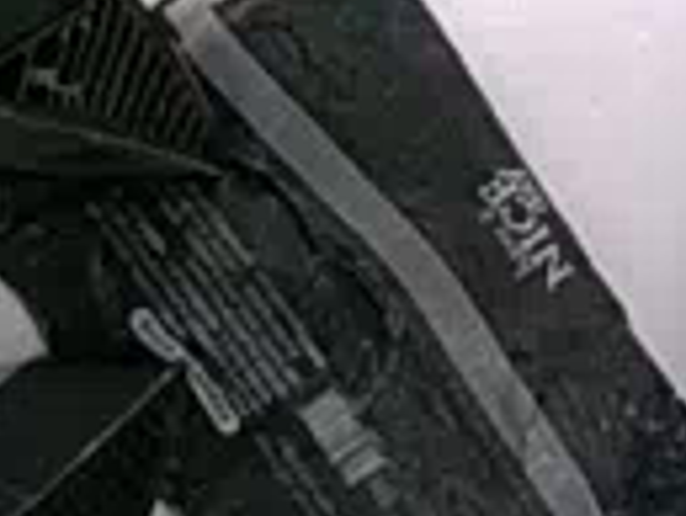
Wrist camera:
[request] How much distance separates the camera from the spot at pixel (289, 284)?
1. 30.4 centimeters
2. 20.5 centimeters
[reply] 2. 20.5 centimeters
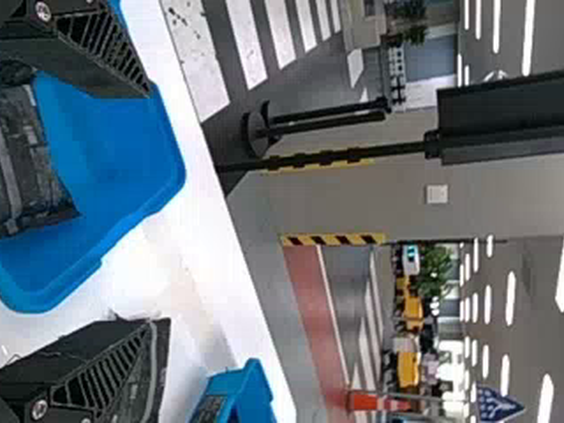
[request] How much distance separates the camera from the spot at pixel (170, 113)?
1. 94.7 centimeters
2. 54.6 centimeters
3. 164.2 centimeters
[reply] 2. 54.6 centimeters
